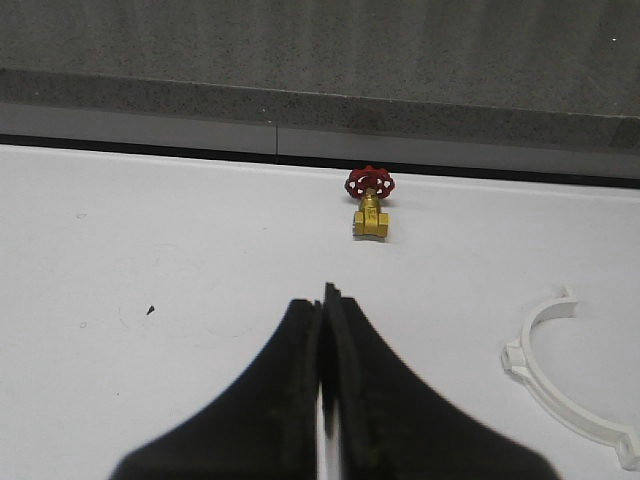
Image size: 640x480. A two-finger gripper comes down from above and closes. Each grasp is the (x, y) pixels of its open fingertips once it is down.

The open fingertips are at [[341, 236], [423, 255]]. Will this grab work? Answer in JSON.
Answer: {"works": false, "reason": "misses"}

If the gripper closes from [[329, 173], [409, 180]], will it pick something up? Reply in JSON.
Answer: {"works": false, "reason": "misses"}

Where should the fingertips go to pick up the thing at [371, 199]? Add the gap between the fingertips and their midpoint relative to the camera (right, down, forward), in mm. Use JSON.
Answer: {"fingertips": [[344, 198], [398, 197]], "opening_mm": 59, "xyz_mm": [54, -21, 522]}

